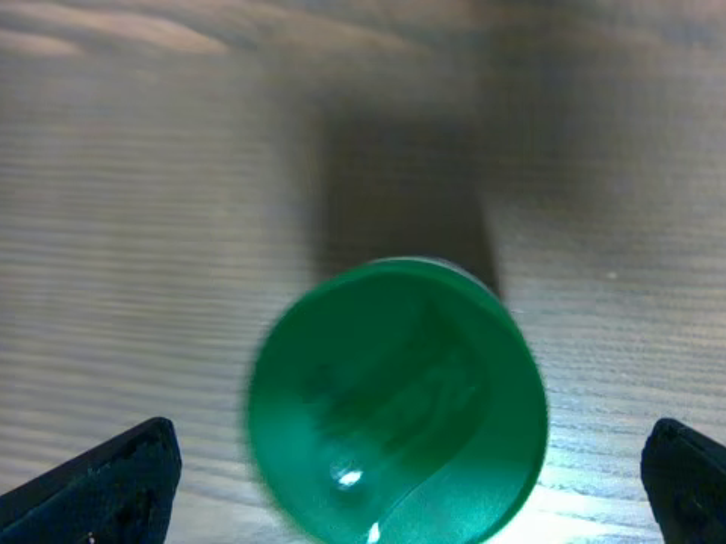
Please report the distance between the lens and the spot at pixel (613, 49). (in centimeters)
16.7 centimeters
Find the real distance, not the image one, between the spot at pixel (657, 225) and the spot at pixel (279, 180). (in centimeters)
14.0 centimeters
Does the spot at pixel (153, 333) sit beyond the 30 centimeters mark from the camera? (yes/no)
No
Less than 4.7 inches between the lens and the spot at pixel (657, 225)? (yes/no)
No
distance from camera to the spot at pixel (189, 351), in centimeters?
19.9 centimeters
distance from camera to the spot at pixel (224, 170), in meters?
0.193 meters
